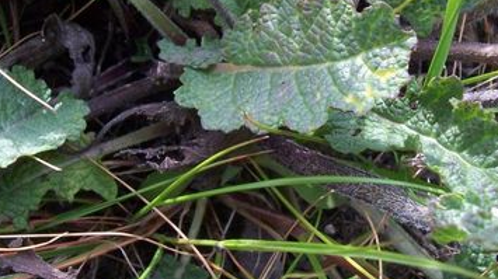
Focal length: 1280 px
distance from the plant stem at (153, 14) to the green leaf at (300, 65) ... 2 inches.
